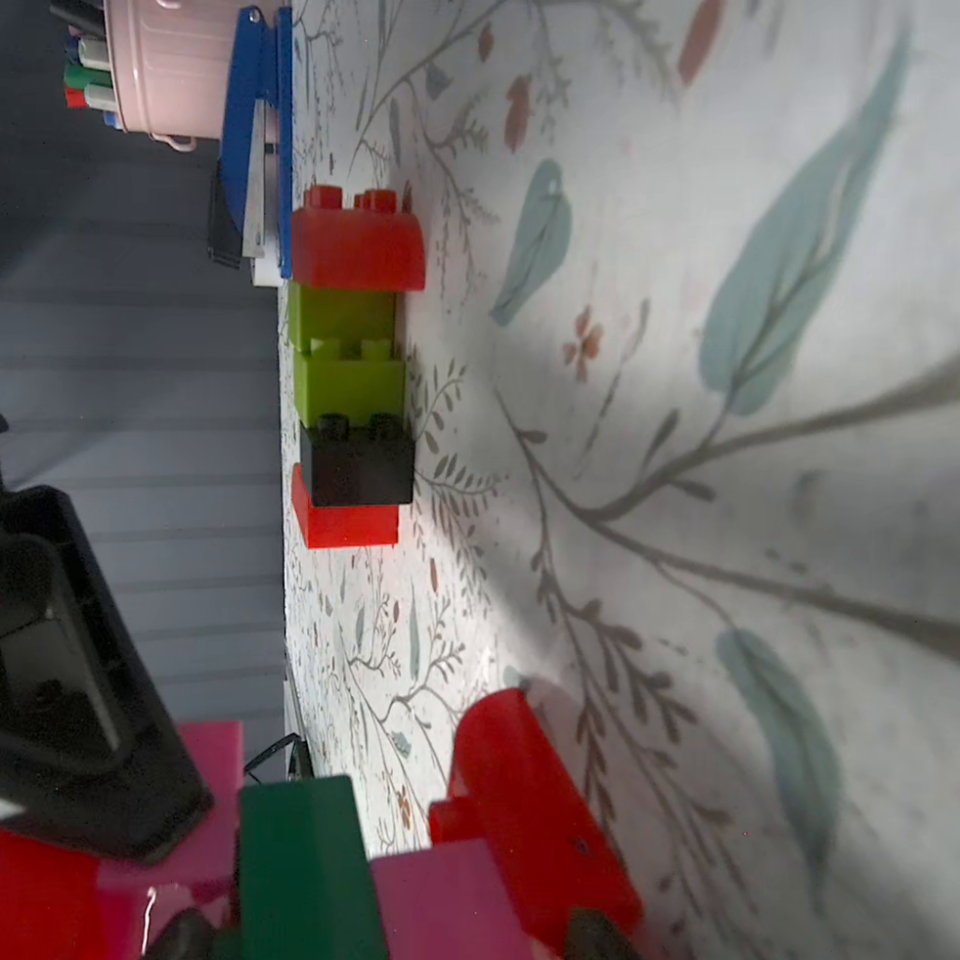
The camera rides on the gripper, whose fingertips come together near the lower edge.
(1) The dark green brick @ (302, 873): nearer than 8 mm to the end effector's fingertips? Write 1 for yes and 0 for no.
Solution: 0
